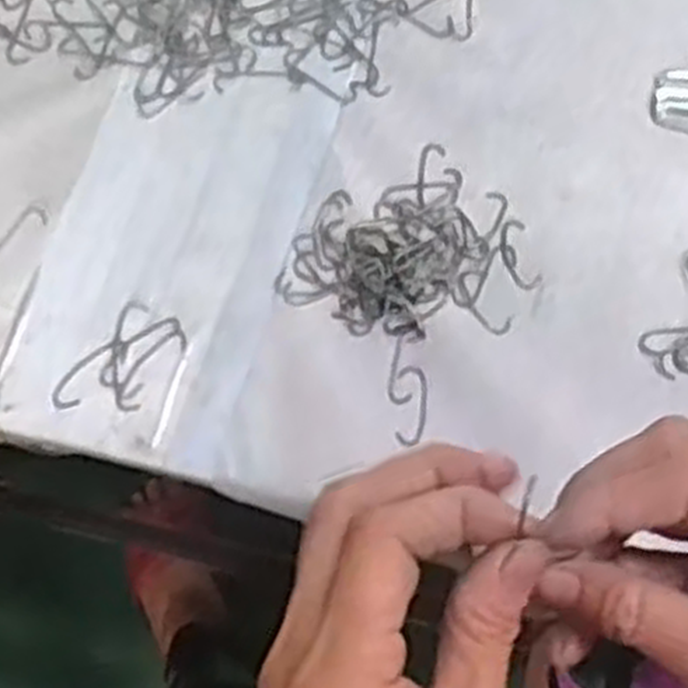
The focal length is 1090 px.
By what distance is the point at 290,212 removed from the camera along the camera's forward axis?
0.494 m

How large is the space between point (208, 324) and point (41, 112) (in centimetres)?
13.2

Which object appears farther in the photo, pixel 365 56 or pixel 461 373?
pixel 365 56

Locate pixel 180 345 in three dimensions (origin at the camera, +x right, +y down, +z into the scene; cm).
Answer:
(-6.9, 0.0, 47.6)

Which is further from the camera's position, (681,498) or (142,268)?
(142,268)

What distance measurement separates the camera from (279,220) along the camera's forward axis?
493 millimetres

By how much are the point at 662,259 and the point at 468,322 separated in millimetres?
92

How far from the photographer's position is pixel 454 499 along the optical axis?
269mm

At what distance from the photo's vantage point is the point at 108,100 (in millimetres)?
517

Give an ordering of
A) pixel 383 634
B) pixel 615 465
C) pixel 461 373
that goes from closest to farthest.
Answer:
1. pixel 383 634
2. pixel 615 465
3. pixel 461 373

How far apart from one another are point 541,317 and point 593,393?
0.040m

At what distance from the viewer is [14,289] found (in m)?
0.486

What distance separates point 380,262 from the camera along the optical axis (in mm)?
481

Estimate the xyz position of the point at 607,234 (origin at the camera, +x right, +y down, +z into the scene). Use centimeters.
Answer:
(11.8, -4.9, 48.1)

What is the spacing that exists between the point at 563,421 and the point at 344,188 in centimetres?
14.4

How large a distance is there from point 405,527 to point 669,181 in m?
0.286

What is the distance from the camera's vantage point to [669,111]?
499 millimetres

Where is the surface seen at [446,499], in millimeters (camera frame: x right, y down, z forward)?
(25, 38, 269)

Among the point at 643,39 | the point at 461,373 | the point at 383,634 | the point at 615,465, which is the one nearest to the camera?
the point at 383,634

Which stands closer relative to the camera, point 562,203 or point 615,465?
point 615,465

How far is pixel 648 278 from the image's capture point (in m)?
0.474

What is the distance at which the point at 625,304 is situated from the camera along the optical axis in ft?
1.545

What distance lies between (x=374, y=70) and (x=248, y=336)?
14.2 centimetres
